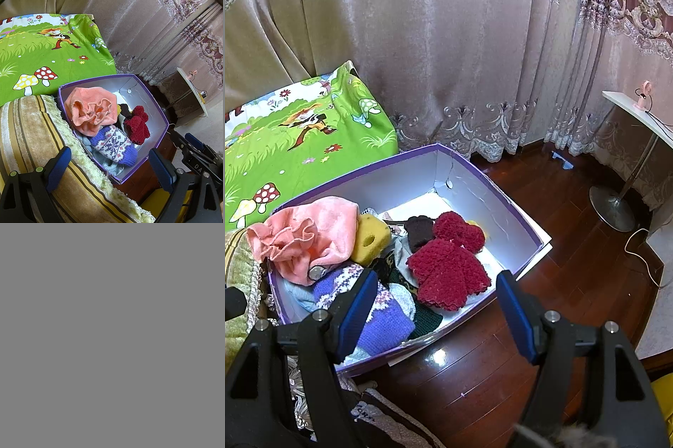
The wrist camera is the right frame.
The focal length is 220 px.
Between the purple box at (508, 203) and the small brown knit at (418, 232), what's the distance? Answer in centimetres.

The distance is about 13.3 centimeters.

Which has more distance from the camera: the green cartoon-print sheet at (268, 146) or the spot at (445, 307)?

The green cartoon-print sheet at (268, 146) lies farther out.

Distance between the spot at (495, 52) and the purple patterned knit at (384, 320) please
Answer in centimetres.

93.9 centimeters

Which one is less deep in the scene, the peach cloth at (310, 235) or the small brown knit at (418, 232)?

Closer: the peach cloth

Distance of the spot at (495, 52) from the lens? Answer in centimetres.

Around 65.6 centimeters.

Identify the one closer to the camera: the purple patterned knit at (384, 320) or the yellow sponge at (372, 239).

The purple patterned knit sits closer.

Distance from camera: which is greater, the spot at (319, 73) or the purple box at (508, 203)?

the spot at (319, 73)

